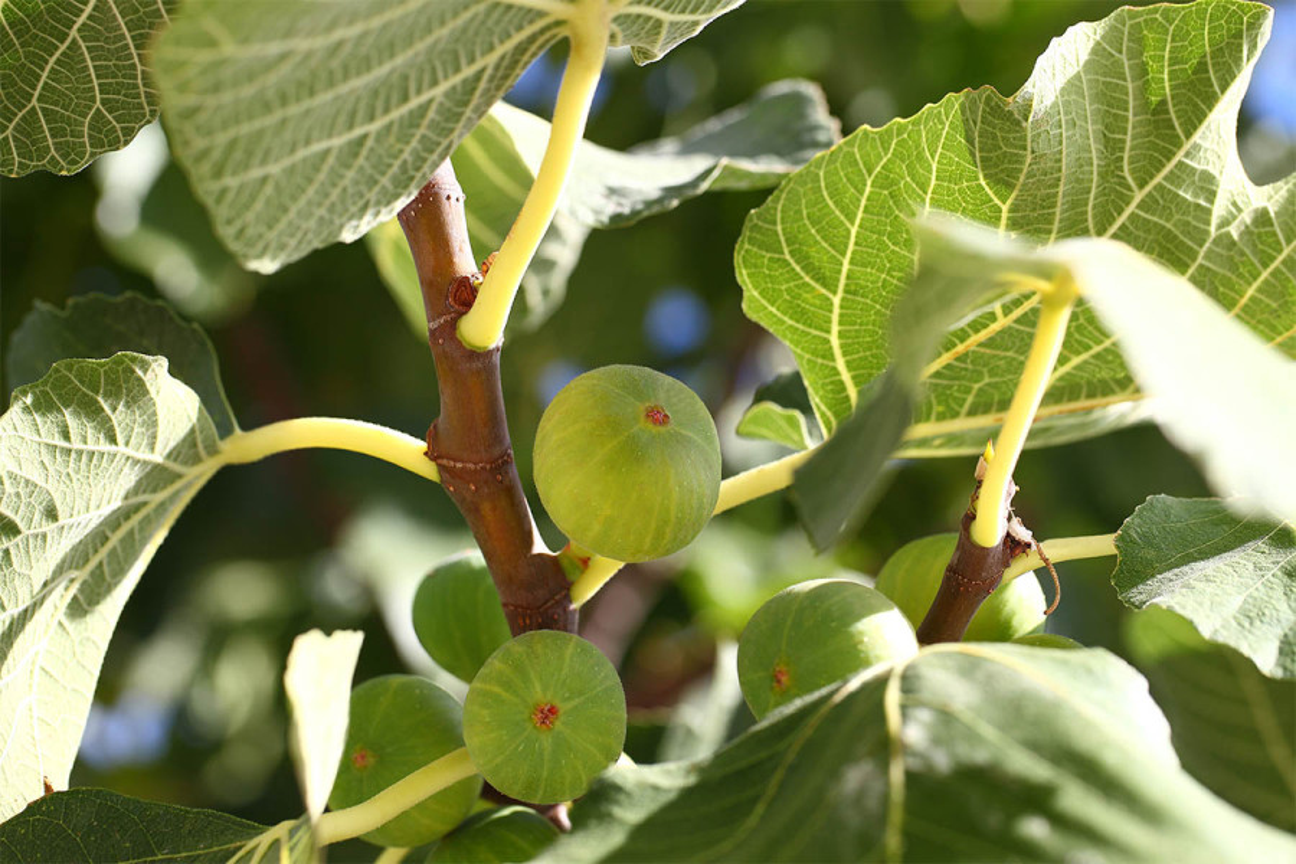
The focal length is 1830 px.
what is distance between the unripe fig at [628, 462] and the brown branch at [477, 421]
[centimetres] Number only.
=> 4.1
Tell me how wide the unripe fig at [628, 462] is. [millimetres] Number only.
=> 38
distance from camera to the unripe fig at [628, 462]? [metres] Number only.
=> 0.349
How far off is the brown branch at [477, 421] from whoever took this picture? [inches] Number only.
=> 14.8
